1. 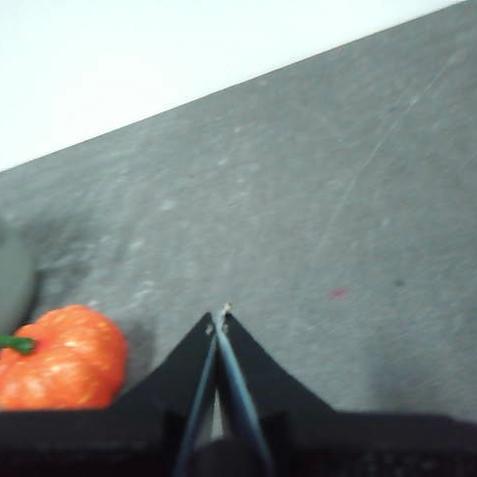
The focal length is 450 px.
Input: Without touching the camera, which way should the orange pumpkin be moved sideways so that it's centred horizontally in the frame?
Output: right
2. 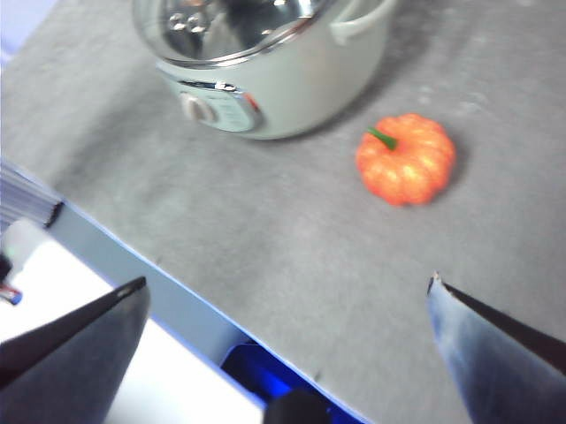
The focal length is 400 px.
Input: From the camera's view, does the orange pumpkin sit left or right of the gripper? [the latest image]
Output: right
